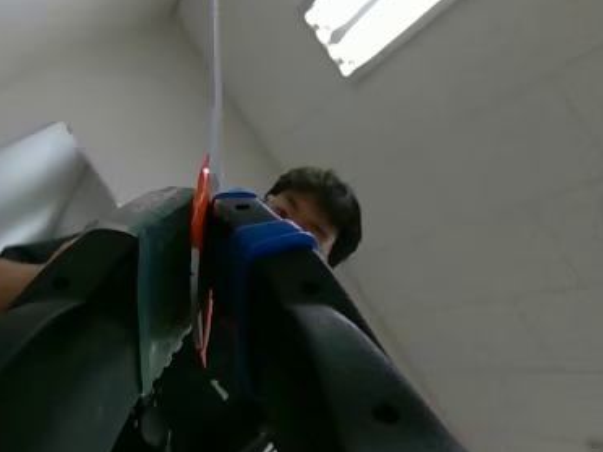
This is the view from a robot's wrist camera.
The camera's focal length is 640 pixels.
[request] Of point (303, 140) and point (472, 182), which has the smaller depth?
[reply] Point (472, 182)
[request] Of point (451, 93) and point (70, 52), which has the smaller depth?
[reply] Point (451, 93)
[request] Of point (391, 107) and point (323, 146), which has the smaller depth?
[reply] Point (391, 107)
[request] Is point (313, 20) less than 260 centimeters from the camera? Return a boolean.
[reply] True
[request] how far is point (303, 140) from point (70, 52) in real life
(Unit: centimeters)
[reply] Roughly 95 centimeters
